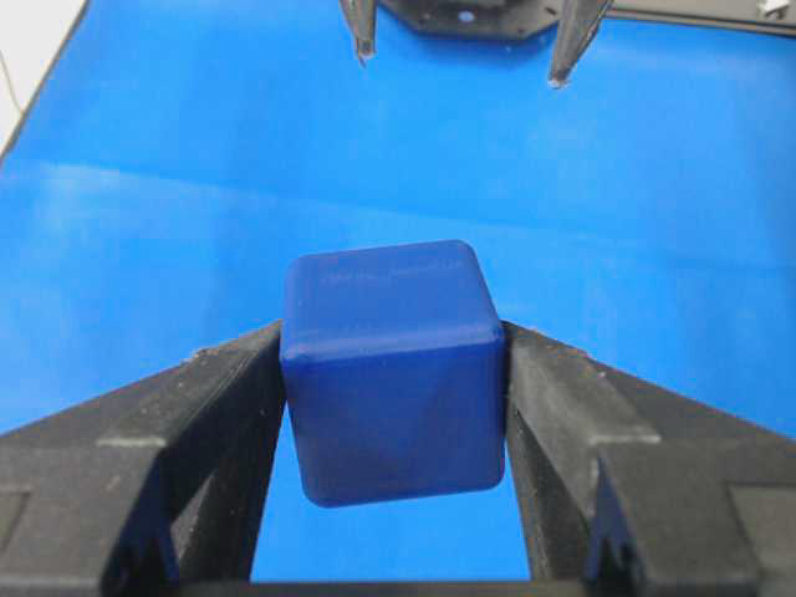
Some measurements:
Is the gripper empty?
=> No, it's holding a block.
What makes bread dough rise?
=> Yeast.
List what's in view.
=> A blue block, dark gripper fingers, a bright blue surface and part of some dark equipment at the top.
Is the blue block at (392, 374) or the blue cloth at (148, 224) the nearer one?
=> the blue block
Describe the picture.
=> A dark gripper holds a blue block above a bright blue surface, with part of another dark device visible at the top edge.
